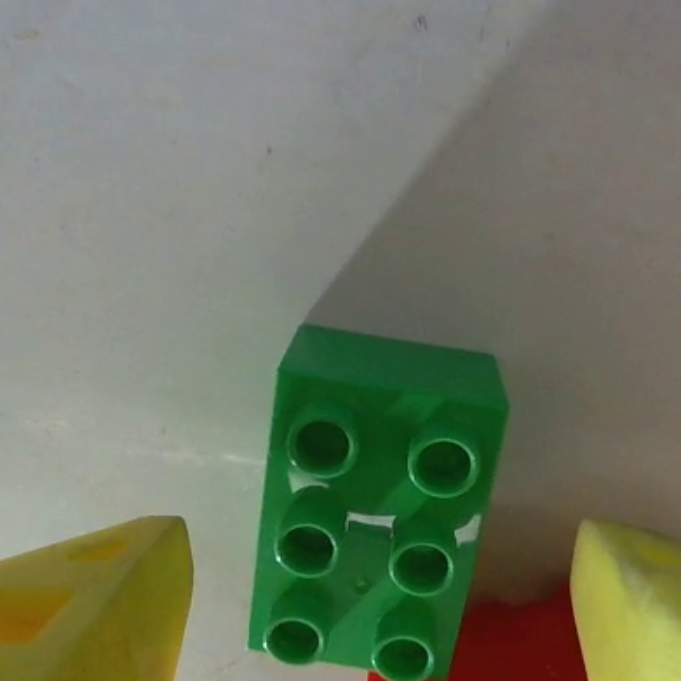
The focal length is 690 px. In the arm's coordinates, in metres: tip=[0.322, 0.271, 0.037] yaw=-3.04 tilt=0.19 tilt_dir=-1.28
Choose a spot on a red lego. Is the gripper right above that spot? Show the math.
Red lego: pixel (465, 664)
Where the gripper would land: (384, 547)
Gap right in the image ≈ 0.012 m
Gap up in the image ≈ -0.025 m
Image right, in the arm's axes = (cos(yaw), sin(yaw)) = (cos(-3.04), sin(-3.04)) = (-0.995, -0.101)
Image up, in the arm's axes = (-sin(yaw), cos(yaw)) = (0.101, -0.995)
Move = gap right × image right + gap up × image up = 0.012 × (-0.995, -0.101) + (-0.025) × (0.101, -0.995) = (-0.014, 0.024) m
New position = tip + move = (0.322, 0.271) + (-0.014, 0.024) = (0.308, 0.295) m
Distance to move = √((-0.014)² + 0.024²) = 0.028 m
Lined up (within 0.02 m)? 0.028 ≥ 0.02, so no
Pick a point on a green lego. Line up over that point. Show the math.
Green lego: pixel (382, 516)
Where the gripper would land: (384, 547)
Gap right in the image ≈ -0.001 m
Gap up in the image ≈ 0.004 m
Image right, in the arm's axes = (cos(yaw), sin(yaw)) = (cos(-3.04), sin(-3.04)) = (-0.995, -0.101)
Image up, in the arm's axes = (-sin(yaw), cos(yaw)) = (0.101, -0.995)
Move = gap right × image right + gap up × image up = -0.001 × (-0.995, -0.101) + 0.004 × (0.101, -0.995) = (0.001, -0.004) m
New position = tip + move = (0.322, 0.271) + (0.001, -0.004) = (0.323, 0.267) m
Distance to move = √(0.001² + (-0.004)²) = 0.004 m
Lined up to begin with (within 0.02 m)? 0.004 < 0.02, so yes
